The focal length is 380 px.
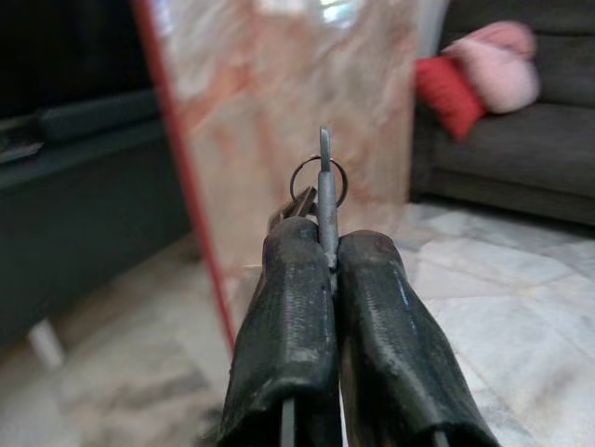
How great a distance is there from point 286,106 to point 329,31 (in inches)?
6.68

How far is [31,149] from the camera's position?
0.922 meters

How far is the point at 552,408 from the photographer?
2.940ft

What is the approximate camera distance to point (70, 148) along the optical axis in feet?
3.135

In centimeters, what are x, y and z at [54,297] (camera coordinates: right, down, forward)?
(-59.3, 18.4, 90.7)

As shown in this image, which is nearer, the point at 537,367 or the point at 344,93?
the point at 344,93

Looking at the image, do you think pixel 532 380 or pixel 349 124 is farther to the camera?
pixel 532 380

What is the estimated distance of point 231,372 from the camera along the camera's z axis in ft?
0.200

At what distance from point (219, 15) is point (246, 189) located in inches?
7.49

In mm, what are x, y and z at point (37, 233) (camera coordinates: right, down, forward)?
(-592, 28, 848)

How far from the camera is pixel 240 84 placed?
42.5 centimetres

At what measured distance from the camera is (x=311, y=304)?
0.205 ft

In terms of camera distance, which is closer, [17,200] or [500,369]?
[17,200]

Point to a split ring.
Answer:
(344, 177)

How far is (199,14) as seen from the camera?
36.1 centimetres

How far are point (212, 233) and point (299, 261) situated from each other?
0.368 meters

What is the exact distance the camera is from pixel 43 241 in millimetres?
860

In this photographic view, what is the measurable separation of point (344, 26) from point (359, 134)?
8.12 inches
